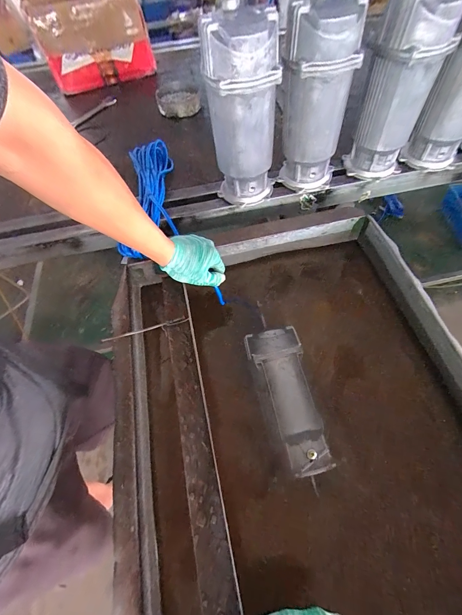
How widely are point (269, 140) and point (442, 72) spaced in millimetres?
341

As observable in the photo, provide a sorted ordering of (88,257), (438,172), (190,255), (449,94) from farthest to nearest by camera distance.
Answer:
1. (88,257)
2. (438,172)
3. (449,94)
4. (190,255)

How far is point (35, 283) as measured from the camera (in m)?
1.449

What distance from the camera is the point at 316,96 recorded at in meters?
0.518

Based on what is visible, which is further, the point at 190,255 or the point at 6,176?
the point at 190,255

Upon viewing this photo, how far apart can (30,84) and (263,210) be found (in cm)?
49.4

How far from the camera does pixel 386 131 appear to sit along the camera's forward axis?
0.621 m

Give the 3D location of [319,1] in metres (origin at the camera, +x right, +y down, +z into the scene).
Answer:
(0.140, -0.474, 0.454)

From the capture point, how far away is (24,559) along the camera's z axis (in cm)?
35.6

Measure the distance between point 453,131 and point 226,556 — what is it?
911 mm

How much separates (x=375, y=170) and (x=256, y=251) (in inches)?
13.86

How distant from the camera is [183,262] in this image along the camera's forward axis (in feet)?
1.653

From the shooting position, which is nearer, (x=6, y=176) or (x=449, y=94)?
(x=6, y=176)

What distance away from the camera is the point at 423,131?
24.49 inches

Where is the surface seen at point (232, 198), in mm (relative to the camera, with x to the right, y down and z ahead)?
(6, -251, 666)

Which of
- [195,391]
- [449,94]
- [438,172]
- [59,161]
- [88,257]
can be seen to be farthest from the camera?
[88,257]

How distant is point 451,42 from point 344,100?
184 mm

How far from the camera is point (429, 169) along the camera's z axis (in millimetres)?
680

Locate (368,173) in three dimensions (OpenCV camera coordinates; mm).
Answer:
(336, -319, 670)

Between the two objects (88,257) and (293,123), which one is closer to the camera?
(293,123)

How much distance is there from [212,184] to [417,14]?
469 mm

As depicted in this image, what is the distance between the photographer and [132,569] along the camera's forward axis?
33.5 centimetres

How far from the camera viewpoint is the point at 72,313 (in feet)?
5.142
